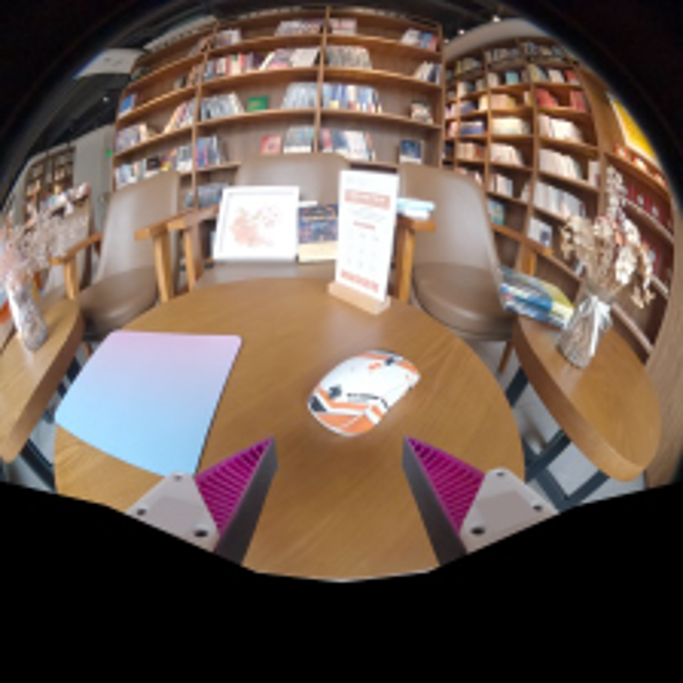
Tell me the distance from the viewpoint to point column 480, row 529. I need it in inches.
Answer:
Around 2.5 inches.
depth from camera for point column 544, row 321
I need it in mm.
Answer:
454 millimetres, roughly.
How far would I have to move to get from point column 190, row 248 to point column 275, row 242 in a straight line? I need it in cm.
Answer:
Approximately 29.2 centimetres.
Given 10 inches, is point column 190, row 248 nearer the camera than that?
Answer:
No
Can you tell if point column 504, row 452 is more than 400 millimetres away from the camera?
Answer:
No
